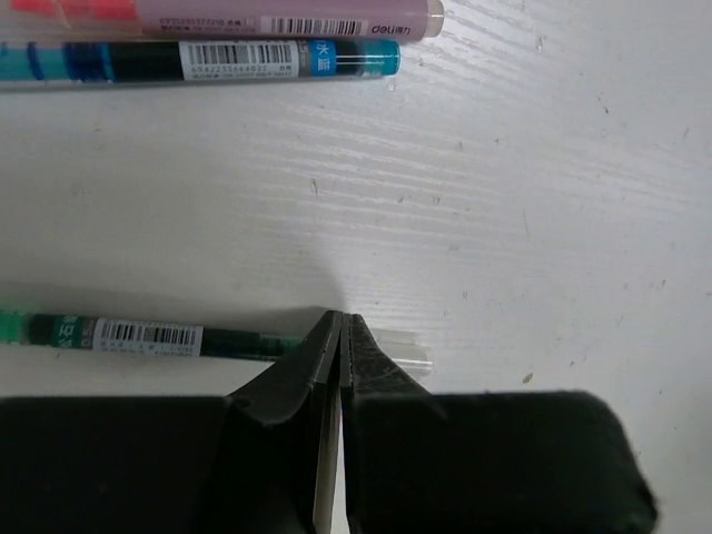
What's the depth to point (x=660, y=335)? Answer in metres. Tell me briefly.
Relative to the camera, point (x=660, y=335) sits at a depth of 0.216 metres.
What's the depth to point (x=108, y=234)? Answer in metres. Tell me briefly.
Relative to the camera, point (x=108, y=234) sits at a depth of 0.124 metres.
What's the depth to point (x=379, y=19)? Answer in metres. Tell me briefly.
Relative to the camera, point (x=379, y=19) sits at a depth of 0.119 metres.
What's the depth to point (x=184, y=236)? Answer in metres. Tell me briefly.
Relative to the camera, point (x=184, y=236) sits at a depth of 0.130 metres.
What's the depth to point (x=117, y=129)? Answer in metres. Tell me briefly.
Relative to the camera, point (x=117, y=129) sits at a depth of 0.116 metres.
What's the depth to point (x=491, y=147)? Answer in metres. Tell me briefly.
Relative to the camera, point (x=491, y=147) sits at a depth of 0.152 metres.
